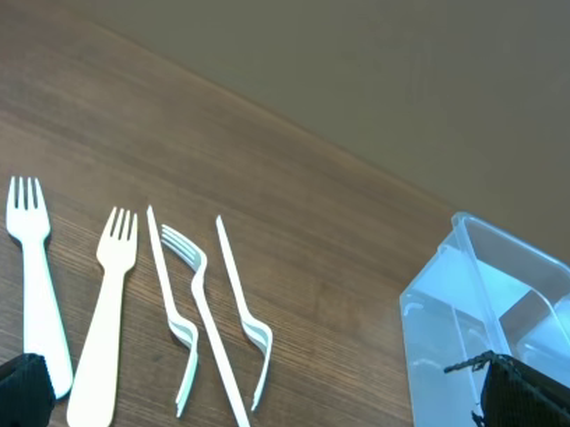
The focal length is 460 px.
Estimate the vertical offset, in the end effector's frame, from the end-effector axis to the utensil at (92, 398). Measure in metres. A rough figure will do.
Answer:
Shift 0.12 metres down.
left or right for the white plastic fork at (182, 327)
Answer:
Left, as far as I can tell.
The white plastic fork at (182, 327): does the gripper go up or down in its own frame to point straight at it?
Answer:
Move down.
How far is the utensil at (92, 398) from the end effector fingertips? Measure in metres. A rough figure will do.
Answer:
approx 0.18 metres
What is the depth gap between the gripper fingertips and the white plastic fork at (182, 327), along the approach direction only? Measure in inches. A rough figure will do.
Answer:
Something like 6 inches.
